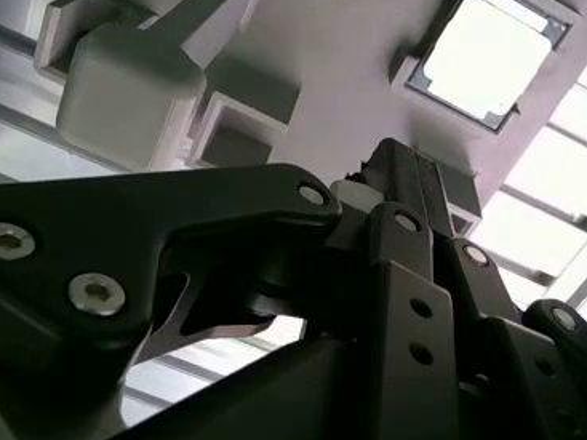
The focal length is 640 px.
- closer to camera: the spot at (67, 47) or the spot at (376, 253)?
1. the spot at (67, 47)
2. the spot at (376, 253)
- 2
- Find the distance between the spot at (53, 100) and the camera.
1. 8.7 cm
2. 16.7 cm
3. 31.9 cm
4. 4.5 cm
- 3
- What distance separates the cpu located at (485, 56) from the camera?
1. 25.7 cm
2. 7.2 cm
3. 13.6 cm
4. 48.7 cm
- 1
- How far off is the spot at (309, 87) from whoever took this picture?
1. 29.1 cm
2. 47.4 cm
- 1
- In terms of depth, which comes first from the camera: the spot at (331, 68) or the spot at (352, 186)?
1. the spot at (331, 68)
2. the spot at (352, 186)
- 2
- Tell me the distance from the viewpoint to the spot at (479, 279).
1. 11.9 cm
2. 24.6 cm
- 1
- Distance, the spot at (53, 100) to the cpu located at (485, 56)?
1. 34.5 cm
2. 20.6 cm
- 2
